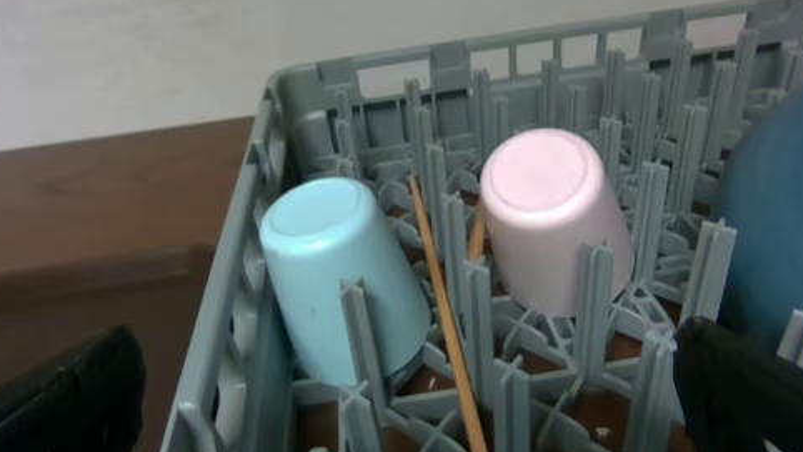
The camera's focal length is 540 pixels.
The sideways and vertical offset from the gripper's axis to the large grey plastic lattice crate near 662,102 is 9 inches right and 3 inches down.
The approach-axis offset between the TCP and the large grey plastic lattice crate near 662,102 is 15 inches.
